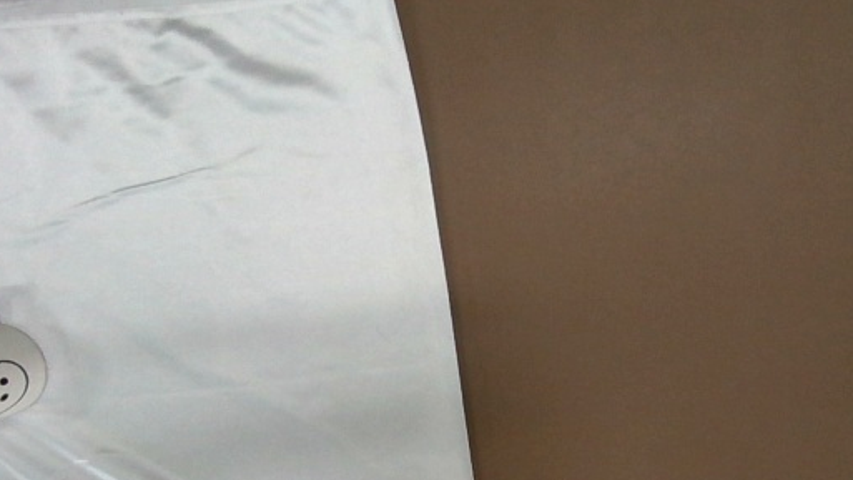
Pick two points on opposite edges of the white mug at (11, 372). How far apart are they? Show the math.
True size ≈ 7.9 cm
Opposite edges: (11, 328), (11, 414)
Size in the image = 414 - 328 = 86 px
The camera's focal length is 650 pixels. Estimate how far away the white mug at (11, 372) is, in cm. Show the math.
Depth = focal length · true size / size in the image = 650 · 7.9 / 86 = 59.7 cm
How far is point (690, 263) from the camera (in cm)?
58.9
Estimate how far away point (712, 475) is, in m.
0.63
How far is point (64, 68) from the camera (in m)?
0.56
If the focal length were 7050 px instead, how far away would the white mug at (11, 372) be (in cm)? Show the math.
Depth = focal length · true size / size in the image = 7050 · 7.9 / 86 = 647.6 cm
